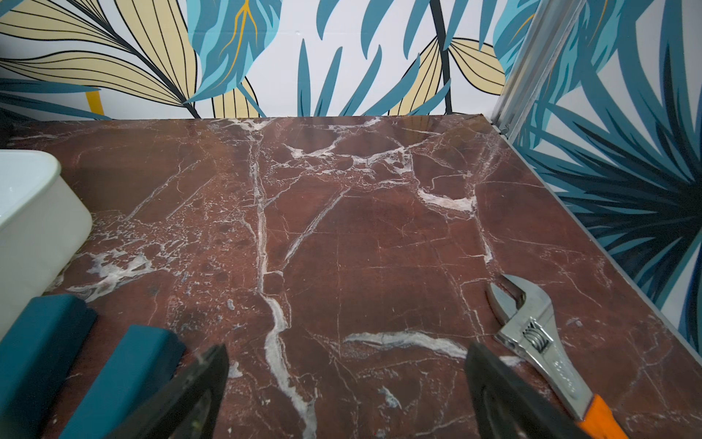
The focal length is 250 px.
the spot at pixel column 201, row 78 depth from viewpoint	38.0 centimeters.
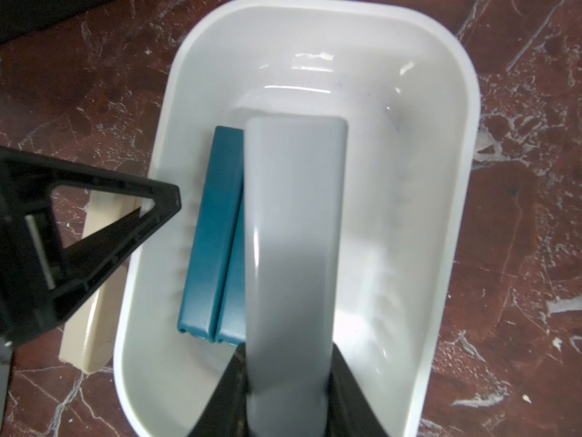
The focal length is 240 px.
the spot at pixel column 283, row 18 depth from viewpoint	14.6 centimeters.
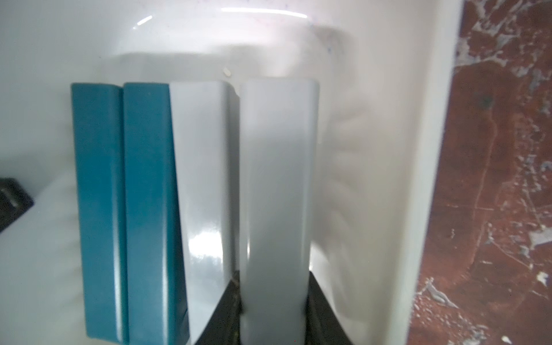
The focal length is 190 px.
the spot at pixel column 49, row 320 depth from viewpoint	9.8 centimeters.
